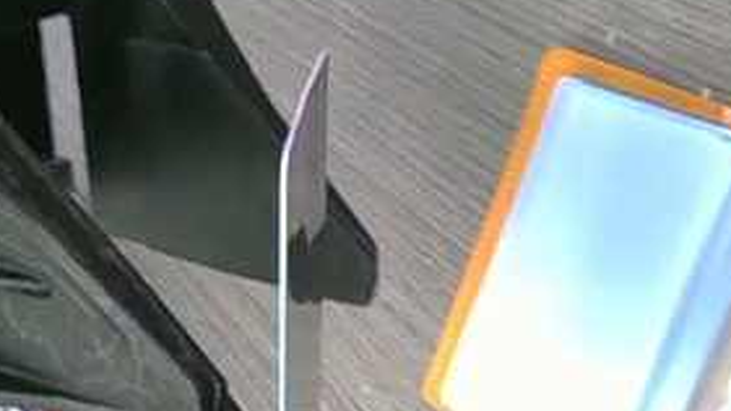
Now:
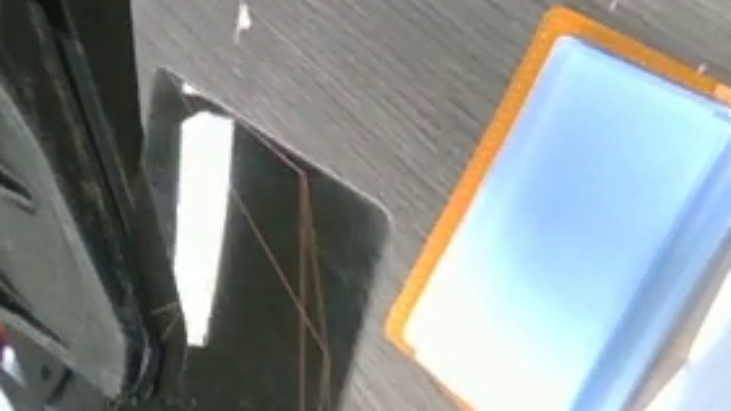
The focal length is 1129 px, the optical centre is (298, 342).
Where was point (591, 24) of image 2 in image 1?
[591, 61]
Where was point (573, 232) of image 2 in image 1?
[596, 276]
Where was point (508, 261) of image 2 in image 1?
[536, 312]
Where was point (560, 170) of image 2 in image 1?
[576, 214]
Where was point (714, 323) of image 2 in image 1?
out of view
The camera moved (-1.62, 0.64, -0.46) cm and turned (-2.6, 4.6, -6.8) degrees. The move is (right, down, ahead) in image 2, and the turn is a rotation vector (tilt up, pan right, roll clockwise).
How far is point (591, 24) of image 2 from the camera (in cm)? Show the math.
In image 1: (591, 61)
Lens distortion: small
With the camera's turn undone = (591, 61) rotated by (2.6, -4.6, 6.8) degrees = (533, 43)
Parallax in x = 533 − 591 = -58 px
Pixels from centre = 533 − 298 = 235 px
Depth = (focal length × move right − pixels from centre × move ahead) ÷ parallax = (1129 × (-1.62) − 235 × (-0.46)) ÷ (-58) = (-1828.98 − (-108.1)) ÷ (-58) = -1720.88 ÷ (-58) = 29.7 cm
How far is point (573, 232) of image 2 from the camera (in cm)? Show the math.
In image 1: (596, 276)
Lens distortion: small
With the camera's turn undone = (596, 276) rotated by (2.6, -4.6, 6.8) degrees = (510, 256)
Parallax in x = 510 − 573 = -63 px
Pixels from centre = 510 − 298 = 212 px
Depth = (focal length × move right − pixels from centre × move ahead) ÷ parallax = (1129 × (-1.62) − 212 × (-0.46)) ÷ (-63) = (-1828.98 − (-97.52)) ÷ (-63) = -1731.46 ÷ (-63) = 27.5 cm
